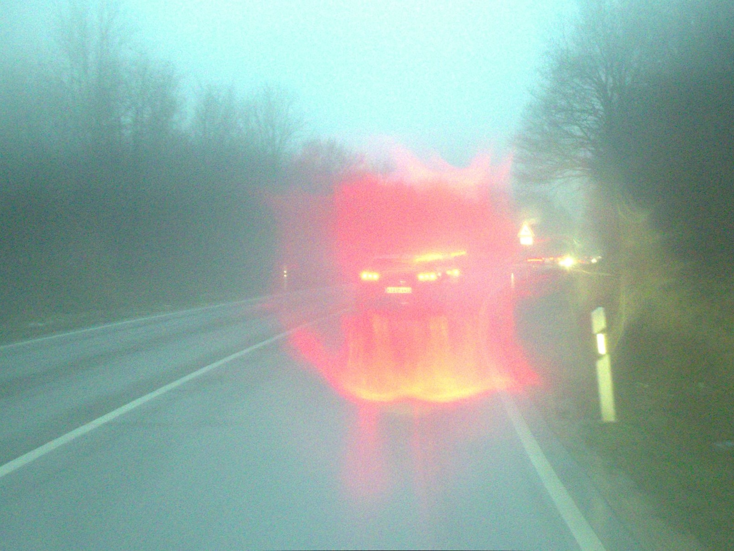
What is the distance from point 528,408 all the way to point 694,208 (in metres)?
21.1

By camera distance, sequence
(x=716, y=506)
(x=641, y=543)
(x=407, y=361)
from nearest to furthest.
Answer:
(x=641, y=543)
(x=716, y=506)
(x=407, y=361)

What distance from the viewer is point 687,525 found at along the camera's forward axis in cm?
924

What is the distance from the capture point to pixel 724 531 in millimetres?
9090

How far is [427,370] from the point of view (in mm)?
29734

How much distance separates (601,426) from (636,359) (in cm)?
71

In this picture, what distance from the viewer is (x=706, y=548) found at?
867cm

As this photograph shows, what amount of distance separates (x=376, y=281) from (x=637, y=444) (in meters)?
16.7

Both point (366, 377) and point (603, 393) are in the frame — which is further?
point (366, 377)

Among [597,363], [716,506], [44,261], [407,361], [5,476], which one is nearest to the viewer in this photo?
[716,506]

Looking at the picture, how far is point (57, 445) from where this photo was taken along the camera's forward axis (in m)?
12.0

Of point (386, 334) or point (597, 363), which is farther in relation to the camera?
point (386, 334)

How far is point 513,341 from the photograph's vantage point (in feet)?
47.8

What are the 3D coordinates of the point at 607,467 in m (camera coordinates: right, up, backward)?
(1.85, -1.46, -12.05)

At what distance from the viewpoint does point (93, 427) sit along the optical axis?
13619 mm

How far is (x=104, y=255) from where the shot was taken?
53291 millimetres

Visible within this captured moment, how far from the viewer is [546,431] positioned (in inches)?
526

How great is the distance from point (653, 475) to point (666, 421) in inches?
123

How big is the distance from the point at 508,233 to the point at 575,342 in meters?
63.9

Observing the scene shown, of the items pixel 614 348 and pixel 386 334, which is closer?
pixel 614 348

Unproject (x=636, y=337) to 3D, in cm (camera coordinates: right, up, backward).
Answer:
(249, -56, -1450)

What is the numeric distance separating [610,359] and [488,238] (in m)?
64.0

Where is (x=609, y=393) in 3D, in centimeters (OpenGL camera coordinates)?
(224, -108, -1451)
